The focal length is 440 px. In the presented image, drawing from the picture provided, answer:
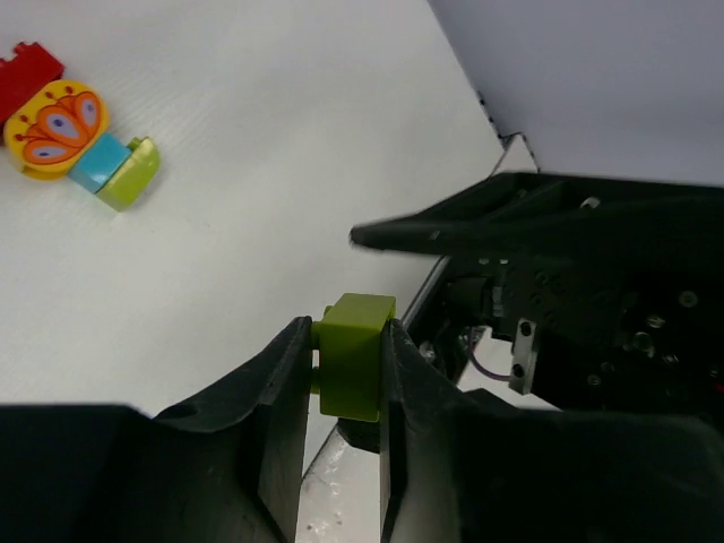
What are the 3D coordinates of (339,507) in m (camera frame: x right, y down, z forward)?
(-0.017, 0.225, 0.432)

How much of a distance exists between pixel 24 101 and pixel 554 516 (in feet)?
1.071

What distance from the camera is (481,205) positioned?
0.168 m

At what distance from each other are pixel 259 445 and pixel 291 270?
33.4cm

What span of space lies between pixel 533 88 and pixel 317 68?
32.9 centimetres

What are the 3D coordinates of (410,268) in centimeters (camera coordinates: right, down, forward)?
(6.0, -1.1, 50.3)

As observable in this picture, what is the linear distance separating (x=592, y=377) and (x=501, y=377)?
424 mm

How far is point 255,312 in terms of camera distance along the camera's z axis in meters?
0.379

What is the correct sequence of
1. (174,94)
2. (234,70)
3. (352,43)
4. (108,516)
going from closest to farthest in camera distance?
1. (108,516)
2. (174,94)
3. (234,70)
4. (352,43)

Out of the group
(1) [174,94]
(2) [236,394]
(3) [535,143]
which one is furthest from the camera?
(3) [535,143]

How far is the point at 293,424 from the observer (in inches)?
4.30

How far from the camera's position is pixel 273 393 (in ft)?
0.284

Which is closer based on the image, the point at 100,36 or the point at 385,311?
the point at 385,311

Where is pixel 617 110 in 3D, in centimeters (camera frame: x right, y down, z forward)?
(33.2, -21.5, 55.9)

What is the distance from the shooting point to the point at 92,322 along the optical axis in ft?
0.985

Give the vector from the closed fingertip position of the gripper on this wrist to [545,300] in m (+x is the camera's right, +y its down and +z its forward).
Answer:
(0.080, -0.008, 0.024)

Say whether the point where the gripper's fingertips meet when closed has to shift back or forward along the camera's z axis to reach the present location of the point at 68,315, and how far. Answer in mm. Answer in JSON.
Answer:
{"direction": "forward", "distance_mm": 142}

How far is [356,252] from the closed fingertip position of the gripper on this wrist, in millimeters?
306

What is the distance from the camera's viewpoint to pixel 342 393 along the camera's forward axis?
0.440ft

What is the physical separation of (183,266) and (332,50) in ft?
0.856

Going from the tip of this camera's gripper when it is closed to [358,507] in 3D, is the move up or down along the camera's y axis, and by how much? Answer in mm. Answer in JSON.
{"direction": "down", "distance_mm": 215}

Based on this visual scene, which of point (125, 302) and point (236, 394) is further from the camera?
point (125, 302)

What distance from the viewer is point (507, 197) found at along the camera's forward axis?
171mm

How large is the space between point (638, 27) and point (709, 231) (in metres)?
0.506

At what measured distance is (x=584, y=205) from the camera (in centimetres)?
15.4

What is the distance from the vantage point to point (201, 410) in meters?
0.074
